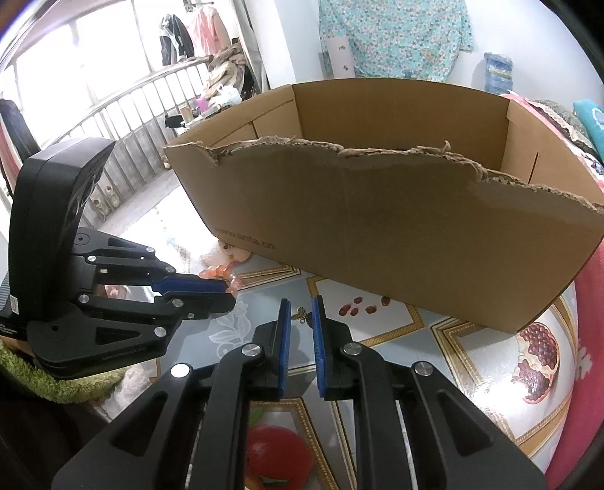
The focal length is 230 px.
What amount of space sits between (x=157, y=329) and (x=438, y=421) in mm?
132

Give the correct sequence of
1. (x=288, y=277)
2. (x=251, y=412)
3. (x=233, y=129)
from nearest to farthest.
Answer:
1. (x=251, y=412)
2. (x=288, y=277)
3. (x=233, y=129)

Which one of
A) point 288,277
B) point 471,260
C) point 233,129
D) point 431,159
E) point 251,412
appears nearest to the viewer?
point 431,159

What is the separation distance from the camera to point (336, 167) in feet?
0.314

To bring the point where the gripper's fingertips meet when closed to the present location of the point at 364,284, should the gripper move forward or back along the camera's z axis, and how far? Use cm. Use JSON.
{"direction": "forward", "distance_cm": 2.9}

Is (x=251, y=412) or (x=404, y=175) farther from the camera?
(x=251, y=412)

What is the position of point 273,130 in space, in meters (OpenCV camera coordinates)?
(-0.034, -0.158, 0.277)

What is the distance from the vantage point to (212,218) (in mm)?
204

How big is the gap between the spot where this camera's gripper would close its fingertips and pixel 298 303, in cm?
4.1

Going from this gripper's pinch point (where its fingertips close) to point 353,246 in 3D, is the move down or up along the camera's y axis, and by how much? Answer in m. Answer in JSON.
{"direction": "up", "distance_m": 0.039}

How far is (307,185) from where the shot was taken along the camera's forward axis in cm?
11.3

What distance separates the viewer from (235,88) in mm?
1573

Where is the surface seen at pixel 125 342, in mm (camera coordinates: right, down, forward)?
(-87, 46, 85)

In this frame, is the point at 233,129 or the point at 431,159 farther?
the point at 233,129

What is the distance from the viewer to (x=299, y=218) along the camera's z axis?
0.452ft

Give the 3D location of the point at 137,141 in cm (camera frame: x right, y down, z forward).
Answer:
(-167.7, -112.4, 178.0)

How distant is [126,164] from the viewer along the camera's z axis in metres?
1.770

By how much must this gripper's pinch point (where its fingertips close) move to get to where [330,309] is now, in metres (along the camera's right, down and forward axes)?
(0.020, 0.006, 0.032)

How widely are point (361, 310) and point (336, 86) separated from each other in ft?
0.898

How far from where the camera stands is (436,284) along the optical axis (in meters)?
0.117

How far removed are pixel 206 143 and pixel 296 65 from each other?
1.811 meters

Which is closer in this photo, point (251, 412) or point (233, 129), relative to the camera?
point (251, 412)

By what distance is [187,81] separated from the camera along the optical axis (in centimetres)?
190.6

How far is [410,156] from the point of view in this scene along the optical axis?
0.073 m

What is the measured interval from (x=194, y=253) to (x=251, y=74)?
2.075m

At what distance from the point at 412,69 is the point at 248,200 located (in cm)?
216.2

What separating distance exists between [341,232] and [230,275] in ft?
0.389
